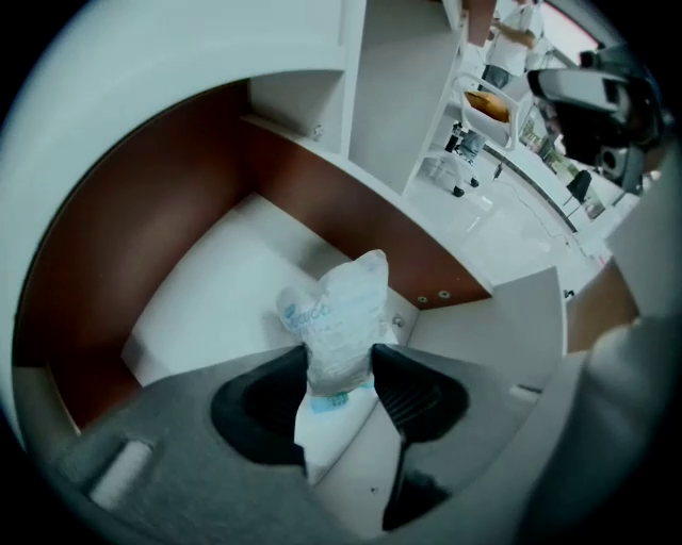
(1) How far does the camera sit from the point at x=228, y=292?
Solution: 0.144 meters.
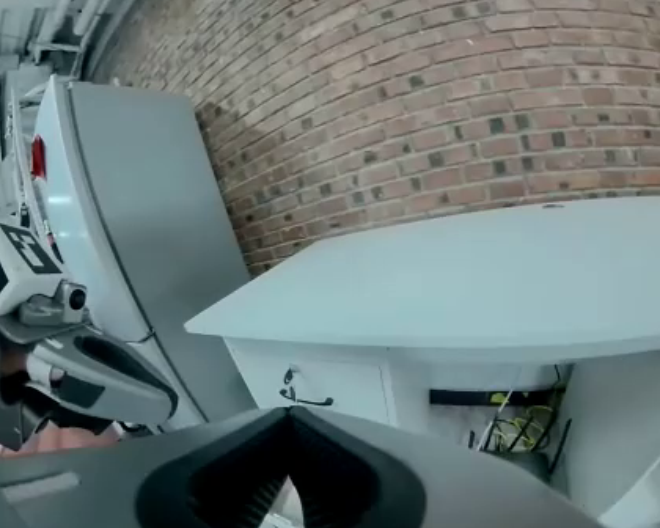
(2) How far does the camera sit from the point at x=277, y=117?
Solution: 0.781 meters.
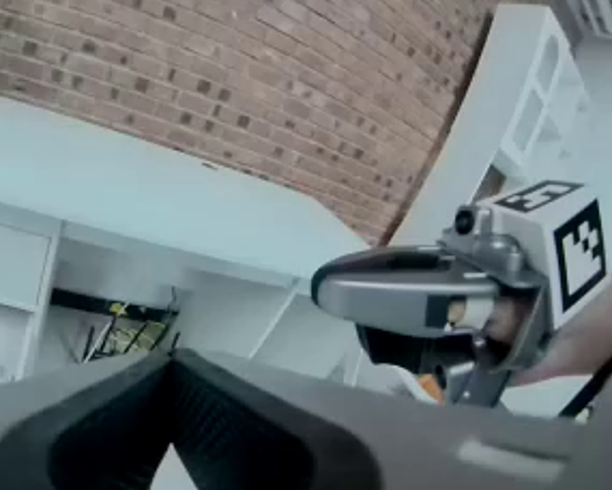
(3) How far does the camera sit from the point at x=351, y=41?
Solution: 1.114 meters.
